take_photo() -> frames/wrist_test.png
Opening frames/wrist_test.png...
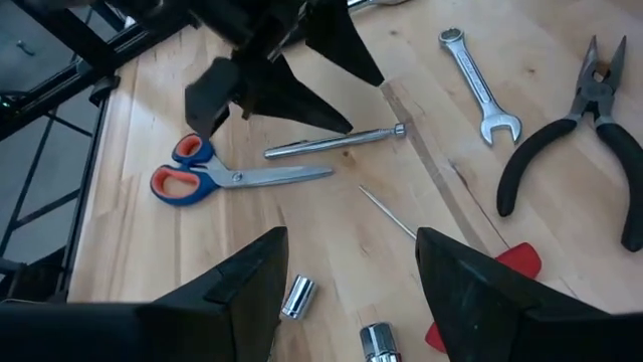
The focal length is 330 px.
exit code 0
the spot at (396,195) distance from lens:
0.236 m
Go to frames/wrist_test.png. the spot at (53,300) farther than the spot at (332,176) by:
0.050 m
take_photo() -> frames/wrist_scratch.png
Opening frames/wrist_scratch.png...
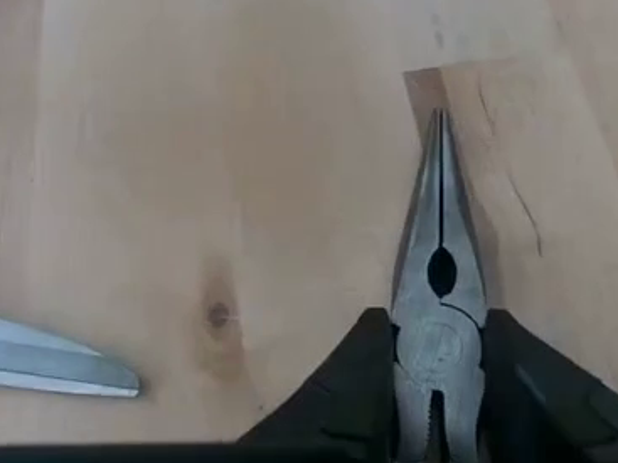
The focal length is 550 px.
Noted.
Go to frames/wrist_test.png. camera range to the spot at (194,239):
0.292 m
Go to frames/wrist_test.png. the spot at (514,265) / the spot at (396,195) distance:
0.087 m
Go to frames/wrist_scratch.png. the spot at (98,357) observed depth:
0.097 m
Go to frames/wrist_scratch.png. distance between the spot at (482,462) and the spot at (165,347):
0.057 m
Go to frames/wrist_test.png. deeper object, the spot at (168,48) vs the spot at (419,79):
The spot at (168,48)
